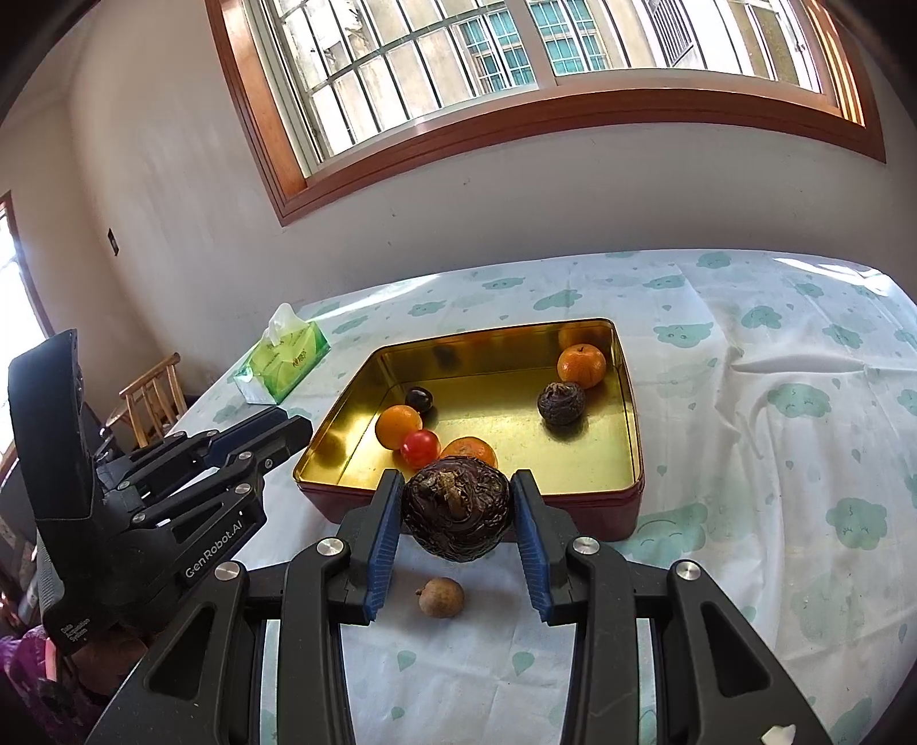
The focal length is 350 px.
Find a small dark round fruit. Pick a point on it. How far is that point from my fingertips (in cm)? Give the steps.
Where the fingertips would meet: at (459, 487), depth ≈ 12.9 cm
Small dark round fruit: at (561, 402), depth ≈ 25.5 cm
Forward = object depth − fingertip depth = 25.5 − 12.9 = 12.6 cm
Right of the fingertips ≈ 7.8 cm
Down from the fingertips ≈ -2.8 cm
Straight-line distance = √(forward² + right² + down²) = √(12.6² + 7.8² + (-2.8)²) = 15.1 cm
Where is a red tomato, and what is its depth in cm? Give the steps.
Pixel: (422, 446)
Edge pixels: (404, 458), (437, 437)
Size in the image = √((437 − 404)² + (458 − 437)²) = 39 px
Actual size ≈ 3.0 cm
Depth = focal length × actual size / size in the image = 350 × 3.0 / 39 = 26.9 cm
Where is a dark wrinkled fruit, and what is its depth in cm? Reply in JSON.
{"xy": [457, 502], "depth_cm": 10.1}
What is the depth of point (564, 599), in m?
0.061
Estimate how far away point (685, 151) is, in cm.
41.0
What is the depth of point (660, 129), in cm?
40.6
